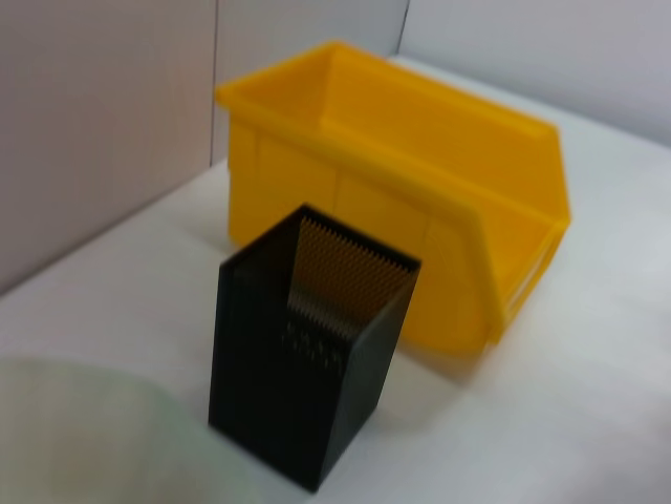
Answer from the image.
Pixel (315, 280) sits 35.3cm from the camera.
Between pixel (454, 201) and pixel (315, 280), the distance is 8.7cm.
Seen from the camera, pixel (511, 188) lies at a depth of 46.3cm.
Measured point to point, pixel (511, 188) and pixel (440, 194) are 13.8cm apart.
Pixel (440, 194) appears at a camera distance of 34.7cm.
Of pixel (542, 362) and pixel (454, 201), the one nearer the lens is pixel (454, 201).
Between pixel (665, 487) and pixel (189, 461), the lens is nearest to pixel (189, 461).
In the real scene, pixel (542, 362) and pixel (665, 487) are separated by 10.1cm, point to point.
